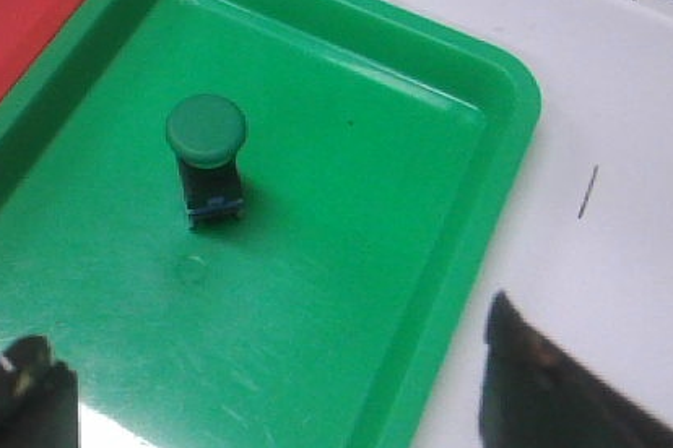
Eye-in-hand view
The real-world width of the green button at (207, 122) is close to 3.7 cm.
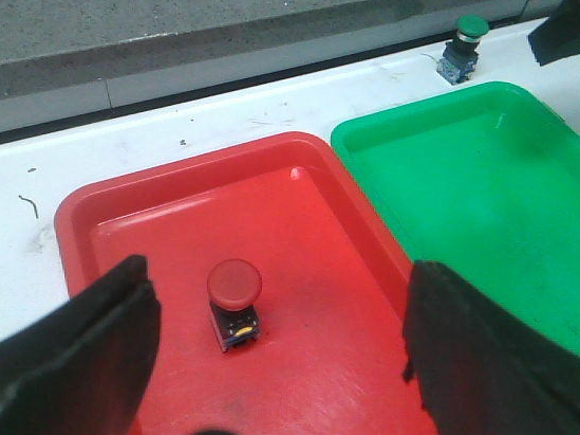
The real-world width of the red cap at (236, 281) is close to 3.6 cm.
